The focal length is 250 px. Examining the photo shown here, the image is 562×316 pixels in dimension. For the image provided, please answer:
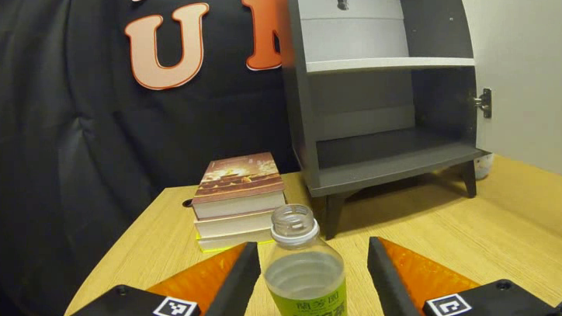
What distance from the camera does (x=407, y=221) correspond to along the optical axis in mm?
424

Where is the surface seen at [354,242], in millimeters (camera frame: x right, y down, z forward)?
(125, 175, 407)

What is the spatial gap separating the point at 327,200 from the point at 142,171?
785 mm

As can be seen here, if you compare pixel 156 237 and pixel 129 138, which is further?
pixel 129 138

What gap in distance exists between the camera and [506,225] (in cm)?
30.3

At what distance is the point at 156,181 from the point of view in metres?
0.866

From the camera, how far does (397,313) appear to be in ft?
0.245

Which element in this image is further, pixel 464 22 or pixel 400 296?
pixel 464 22

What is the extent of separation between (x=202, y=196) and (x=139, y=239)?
231 millimetres

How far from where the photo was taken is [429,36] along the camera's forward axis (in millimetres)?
455

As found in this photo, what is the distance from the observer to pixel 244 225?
0.447 m

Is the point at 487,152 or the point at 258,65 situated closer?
the point at 487,152

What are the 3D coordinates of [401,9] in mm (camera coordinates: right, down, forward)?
(337, -478, 527)

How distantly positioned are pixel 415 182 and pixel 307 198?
0.281m

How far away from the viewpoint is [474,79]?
0.345 meters

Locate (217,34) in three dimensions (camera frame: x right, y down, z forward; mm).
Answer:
(-212, -431, 675)

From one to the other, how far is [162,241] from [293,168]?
0.503 metres

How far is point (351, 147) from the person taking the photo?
0.526m

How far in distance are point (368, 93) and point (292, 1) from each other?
36.8 centimetres

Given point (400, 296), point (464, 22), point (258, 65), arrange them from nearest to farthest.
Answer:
point (400, 296), point (464, 22), point (258, 65)

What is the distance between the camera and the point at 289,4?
0.970ft

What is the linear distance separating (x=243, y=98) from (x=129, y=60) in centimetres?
46.4

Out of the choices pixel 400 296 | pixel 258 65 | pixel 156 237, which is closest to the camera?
pixel 400 296
